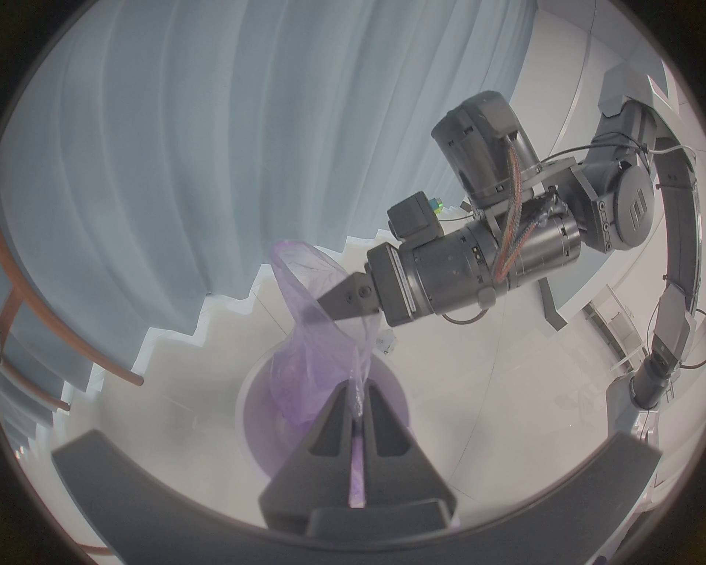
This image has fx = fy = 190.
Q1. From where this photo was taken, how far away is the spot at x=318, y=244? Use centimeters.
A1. 72.0 cm.

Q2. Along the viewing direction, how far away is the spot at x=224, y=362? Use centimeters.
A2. 40.1 cm.

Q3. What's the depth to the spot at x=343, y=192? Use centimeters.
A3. 58.0 cm.

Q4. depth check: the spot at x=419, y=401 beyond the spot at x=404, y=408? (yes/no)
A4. Yes.

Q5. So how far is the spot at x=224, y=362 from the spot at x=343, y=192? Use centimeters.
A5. 59.9 cm.

